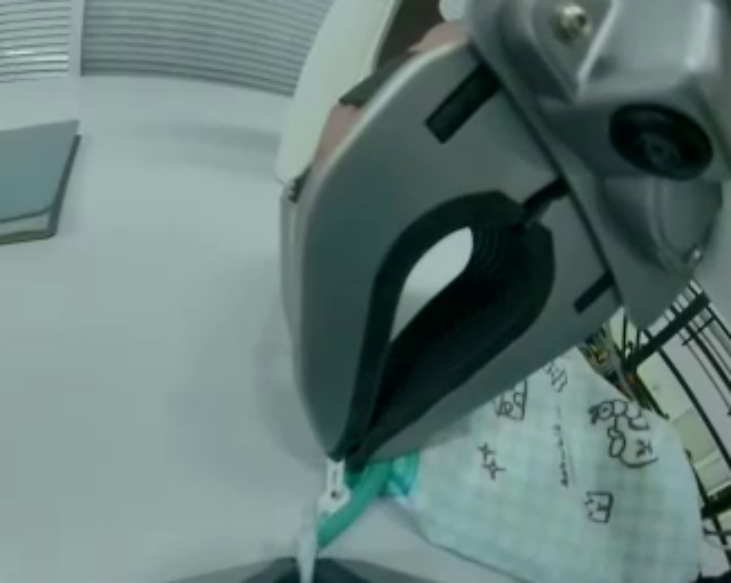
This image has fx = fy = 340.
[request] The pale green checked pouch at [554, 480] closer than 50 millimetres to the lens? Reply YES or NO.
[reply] NO
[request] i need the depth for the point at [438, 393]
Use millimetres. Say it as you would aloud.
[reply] One hundred eleven millimetres
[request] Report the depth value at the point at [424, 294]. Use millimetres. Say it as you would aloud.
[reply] Two hundred fifty-five millimetres
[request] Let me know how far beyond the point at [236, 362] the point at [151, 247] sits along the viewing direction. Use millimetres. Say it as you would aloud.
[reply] Forty millimetres
